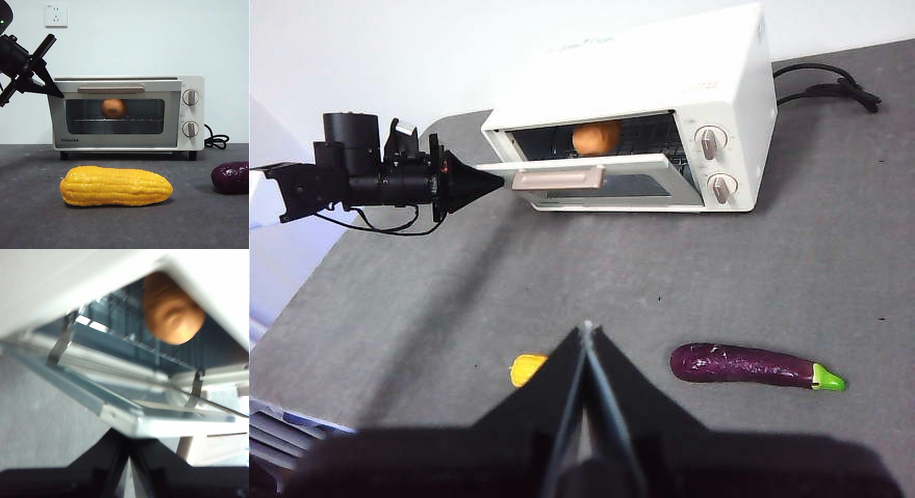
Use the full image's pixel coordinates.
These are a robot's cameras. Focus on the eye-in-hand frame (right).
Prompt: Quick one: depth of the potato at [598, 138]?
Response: 25.0 inches.

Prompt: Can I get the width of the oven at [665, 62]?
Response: 9.8 inches.

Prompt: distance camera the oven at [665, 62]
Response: 23.1 inches.

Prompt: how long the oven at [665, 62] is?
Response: 18.7 inches.

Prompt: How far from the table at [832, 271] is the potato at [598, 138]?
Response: 13.2 inches.

